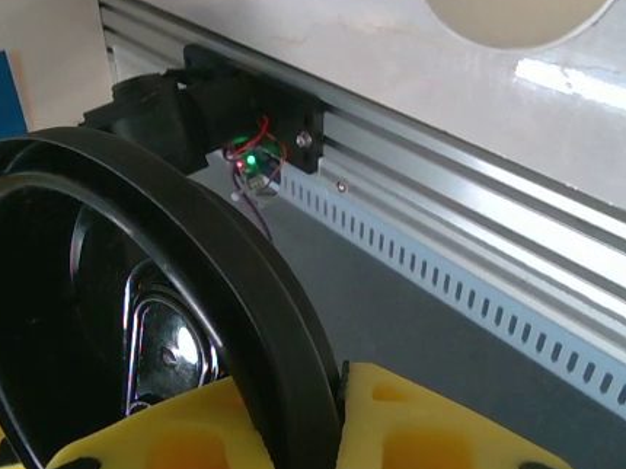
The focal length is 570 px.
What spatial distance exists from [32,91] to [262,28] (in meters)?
0.376

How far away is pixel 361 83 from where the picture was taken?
1.356ft

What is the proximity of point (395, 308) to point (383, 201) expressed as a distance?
102mm

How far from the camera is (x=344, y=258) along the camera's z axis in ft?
1.724

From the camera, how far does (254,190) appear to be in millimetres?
584

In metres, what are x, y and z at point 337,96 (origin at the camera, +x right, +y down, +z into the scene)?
(0.019, -0.109, 0.444)

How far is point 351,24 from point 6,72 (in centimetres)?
47.6

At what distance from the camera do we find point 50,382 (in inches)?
5.05

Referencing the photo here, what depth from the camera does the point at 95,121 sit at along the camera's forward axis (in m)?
0.427

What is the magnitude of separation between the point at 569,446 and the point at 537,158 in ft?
0.703

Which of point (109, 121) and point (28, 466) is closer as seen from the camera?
point (28, 466)

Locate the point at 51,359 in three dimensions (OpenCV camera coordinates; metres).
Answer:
(-0.058, 0.027, 0.127)

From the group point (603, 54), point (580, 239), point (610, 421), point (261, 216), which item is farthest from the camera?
point (261, 216)

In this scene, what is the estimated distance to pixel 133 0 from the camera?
0.639 m

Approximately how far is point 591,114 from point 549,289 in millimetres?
120

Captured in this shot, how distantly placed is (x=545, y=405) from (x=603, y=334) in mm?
88

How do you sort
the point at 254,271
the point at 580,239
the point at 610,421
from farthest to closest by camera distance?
1. the point at 610,421
2. the point at 580,239
3. the point at 254,271

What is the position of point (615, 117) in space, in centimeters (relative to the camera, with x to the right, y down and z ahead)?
(15.4, -6.0, 29.0)

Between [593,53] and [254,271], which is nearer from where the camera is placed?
[254,271]

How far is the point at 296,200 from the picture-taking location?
54.6 cm

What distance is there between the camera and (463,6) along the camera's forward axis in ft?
0.711

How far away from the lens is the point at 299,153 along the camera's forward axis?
49.5 cm

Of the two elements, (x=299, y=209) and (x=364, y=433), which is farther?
(x=299, y=209)
